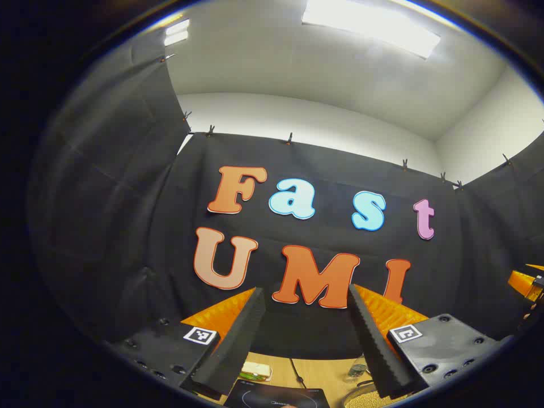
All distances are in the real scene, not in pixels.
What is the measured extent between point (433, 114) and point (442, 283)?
98.26 inches

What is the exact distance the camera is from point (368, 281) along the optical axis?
0.65 metres

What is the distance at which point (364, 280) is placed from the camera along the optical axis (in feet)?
2.14

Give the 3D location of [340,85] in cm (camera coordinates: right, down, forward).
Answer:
(80.7, -175.9, 175.0)

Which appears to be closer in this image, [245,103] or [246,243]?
[246,243]

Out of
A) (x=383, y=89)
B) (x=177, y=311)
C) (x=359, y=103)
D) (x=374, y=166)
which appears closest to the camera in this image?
(x=177, y=311)

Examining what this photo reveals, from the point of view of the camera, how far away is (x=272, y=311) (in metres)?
0.67

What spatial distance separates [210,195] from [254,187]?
246mm

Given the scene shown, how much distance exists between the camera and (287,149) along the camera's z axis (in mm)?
1124

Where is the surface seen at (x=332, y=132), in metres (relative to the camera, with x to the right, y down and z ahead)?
(0.711, -1.003, 1.982)

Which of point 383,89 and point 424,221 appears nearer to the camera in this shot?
point 424,221

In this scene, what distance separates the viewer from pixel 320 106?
2.12 metres

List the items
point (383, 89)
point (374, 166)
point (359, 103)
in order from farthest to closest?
point (359, 103) → point (383, 89) → point (374, 166)

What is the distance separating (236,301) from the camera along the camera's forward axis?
0.12 meters

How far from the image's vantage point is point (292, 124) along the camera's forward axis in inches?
79.86

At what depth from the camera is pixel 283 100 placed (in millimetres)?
2166

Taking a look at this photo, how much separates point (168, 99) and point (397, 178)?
1534 mm

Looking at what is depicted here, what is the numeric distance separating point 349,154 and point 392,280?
0.90m

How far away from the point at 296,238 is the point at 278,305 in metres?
0.36

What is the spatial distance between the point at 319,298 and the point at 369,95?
2.59 meters

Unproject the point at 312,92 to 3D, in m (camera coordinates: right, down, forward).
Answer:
(0.488, -1.769, 2.035)

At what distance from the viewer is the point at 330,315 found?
621 millimetres

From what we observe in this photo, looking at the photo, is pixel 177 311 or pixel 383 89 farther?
pixel 383 89
